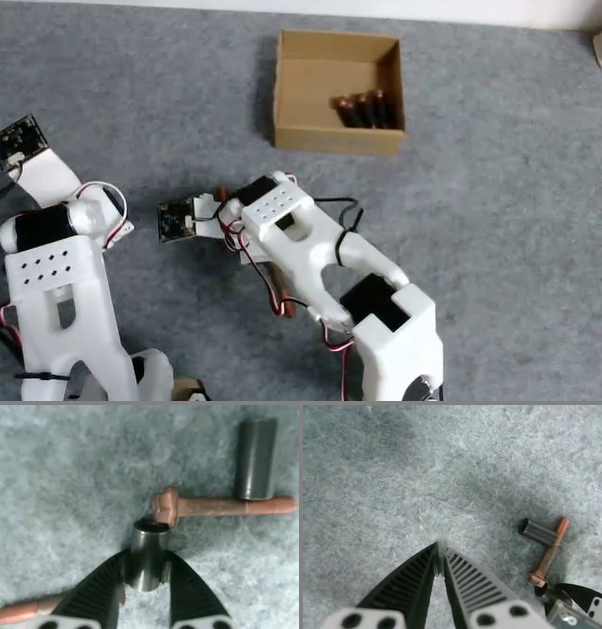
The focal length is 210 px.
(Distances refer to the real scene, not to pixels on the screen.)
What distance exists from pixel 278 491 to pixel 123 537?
9.7 cm

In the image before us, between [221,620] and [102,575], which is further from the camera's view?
[102,575]

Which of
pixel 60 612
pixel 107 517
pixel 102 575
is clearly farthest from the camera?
pixel 107 517

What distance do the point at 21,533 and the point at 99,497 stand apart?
0.170 ft

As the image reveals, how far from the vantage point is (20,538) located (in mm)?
126

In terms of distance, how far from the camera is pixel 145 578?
0.113 m

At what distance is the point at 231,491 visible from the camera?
0.123 metres

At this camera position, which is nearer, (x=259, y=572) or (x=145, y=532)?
(x=145, y=532)

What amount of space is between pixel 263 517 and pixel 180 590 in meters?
0.070

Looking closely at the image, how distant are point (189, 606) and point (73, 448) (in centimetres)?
9.4

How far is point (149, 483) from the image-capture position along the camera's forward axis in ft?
0.391

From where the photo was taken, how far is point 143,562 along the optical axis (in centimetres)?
11.0

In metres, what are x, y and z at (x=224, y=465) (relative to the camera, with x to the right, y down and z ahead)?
(0.039, -0.029, 0.118)

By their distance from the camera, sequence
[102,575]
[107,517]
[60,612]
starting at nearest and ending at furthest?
1. [60,612]
2. [102,575]
3. [107,517]

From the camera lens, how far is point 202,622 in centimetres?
7.8

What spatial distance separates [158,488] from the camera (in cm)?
12.0

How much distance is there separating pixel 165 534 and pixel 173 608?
0.036 m

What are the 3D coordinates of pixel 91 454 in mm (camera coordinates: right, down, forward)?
(-33, -33, 111)

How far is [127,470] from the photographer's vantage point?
0.116 meters

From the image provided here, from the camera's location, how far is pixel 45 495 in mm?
117

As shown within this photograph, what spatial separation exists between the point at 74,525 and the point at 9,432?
0.057 meters

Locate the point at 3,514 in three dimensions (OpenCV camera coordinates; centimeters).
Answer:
(-8.5, -0.2, 11.9)

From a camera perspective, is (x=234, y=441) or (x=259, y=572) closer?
(x=234, y=441)
